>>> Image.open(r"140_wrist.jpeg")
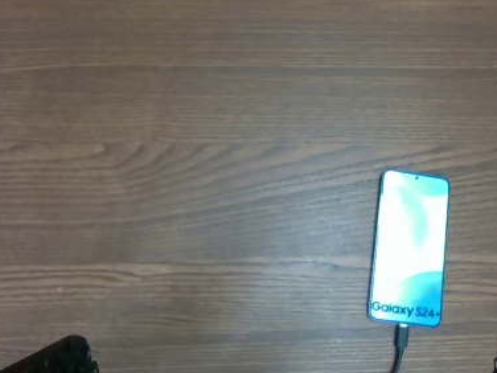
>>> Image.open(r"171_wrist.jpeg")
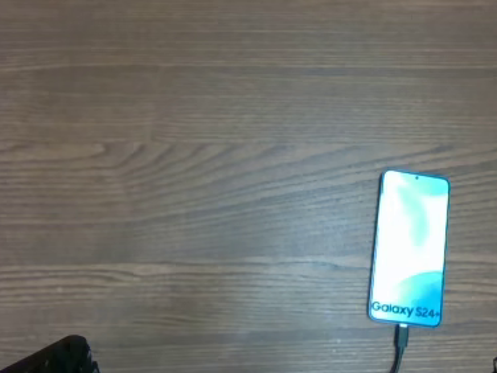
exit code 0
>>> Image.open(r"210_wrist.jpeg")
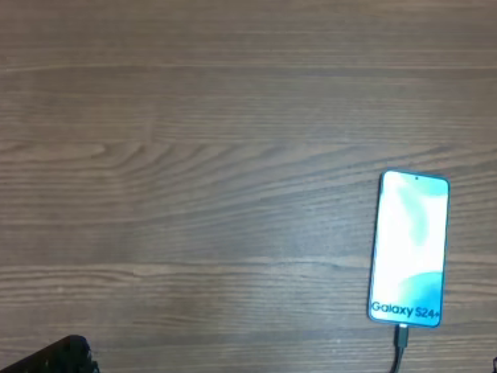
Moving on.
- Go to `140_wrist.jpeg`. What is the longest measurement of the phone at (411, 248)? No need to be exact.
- I make the phone at (411, 248) about 6 inches.
